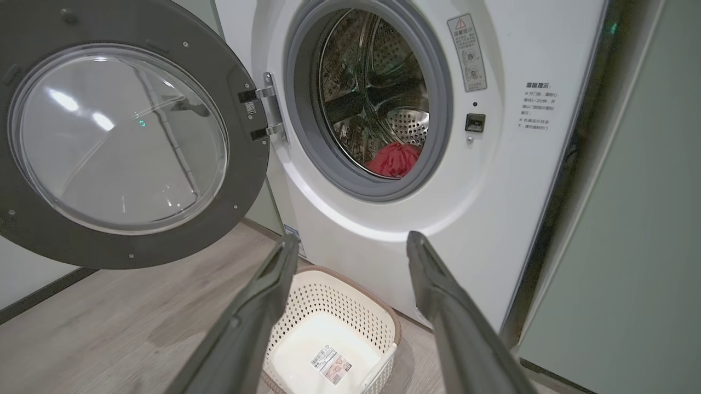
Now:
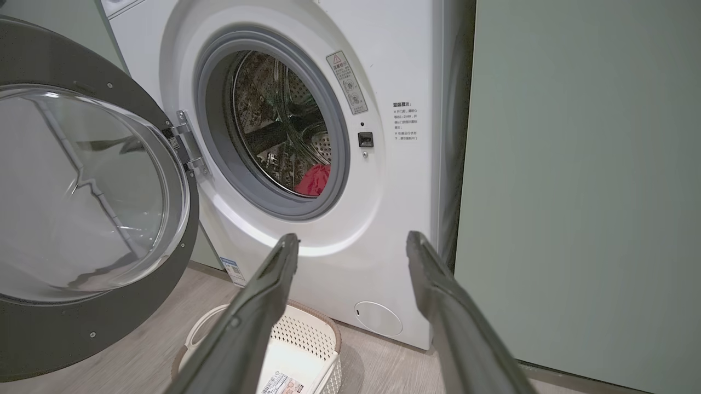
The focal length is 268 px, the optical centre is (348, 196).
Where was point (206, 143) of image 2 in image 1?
[288, 109]
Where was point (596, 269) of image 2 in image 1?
out of view
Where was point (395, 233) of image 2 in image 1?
[487, 228]
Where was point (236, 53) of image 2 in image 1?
[335, 12]
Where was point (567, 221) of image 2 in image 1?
out of view
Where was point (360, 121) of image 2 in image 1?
[473, 100]
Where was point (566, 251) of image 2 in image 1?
out of view
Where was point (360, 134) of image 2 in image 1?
[469, 116]
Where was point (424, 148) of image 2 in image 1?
[554, 141]
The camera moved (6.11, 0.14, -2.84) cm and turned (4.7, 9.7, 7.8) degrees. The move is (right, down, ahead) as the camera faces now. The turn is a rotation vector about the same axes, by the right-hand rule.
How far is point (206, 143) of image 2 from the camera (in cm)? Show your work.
Same point in image 1: (288, 109)
Lens distortion: small
Without the rotation = (288, 109) rotated by (-4.7, -9.7, -7.8) degrees = (230, 141)
Disparity in x = 230 − 206 = 24 px
Pixels from centre = 230 − 348 = -118 px
Depth = (focal length × move right − pixels from centre × move ahead) ÷ disparity = (268 × 6.11 − (-118) × (-2.84)) ÷ 24 = (1637.48 − 335.12) ÷ 24 = 1302.36 ÷ 24 = 54.3 cm
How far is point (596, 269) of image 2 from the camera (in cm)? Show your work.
Same point in image 1: out of view, so can't triangulate
Estimated depth ≈ 33.0 cm
